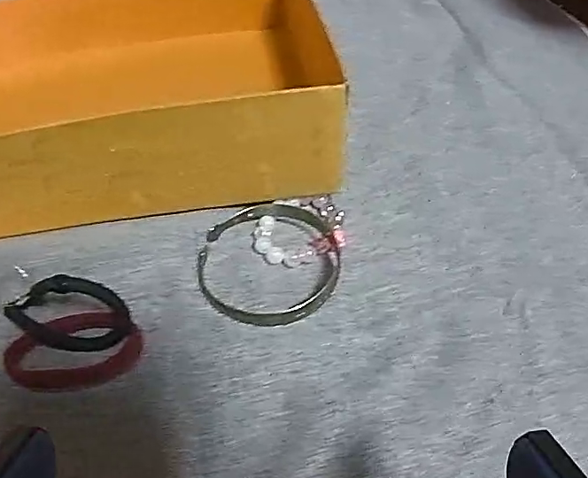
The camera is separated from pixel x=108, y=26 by 0.384 m.
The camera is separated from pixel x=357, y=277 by 0.238 m.
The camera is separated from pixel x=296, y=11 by 0.347 m.
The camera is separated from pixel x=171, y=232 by 0.256 m.
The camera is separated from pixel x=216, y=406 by 0.195 m.
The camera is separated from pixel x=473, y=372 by 0.205 m.
